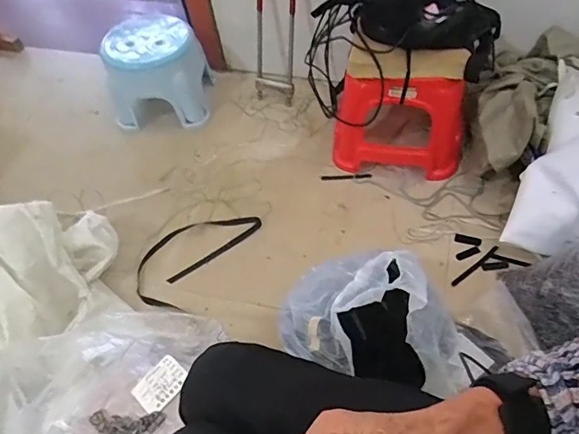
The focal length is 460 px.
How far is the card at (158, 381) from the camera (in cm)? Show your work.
Opposite edges: (180, 365), (140, 406)
Real size ≈ 8.3 cm
Size in the image = √((180 − 140)² + (406 − 365)²) = 57 px
Depth = focal length × real size / size in the image = 460 × 8.3 / 57 = 67.0 cm
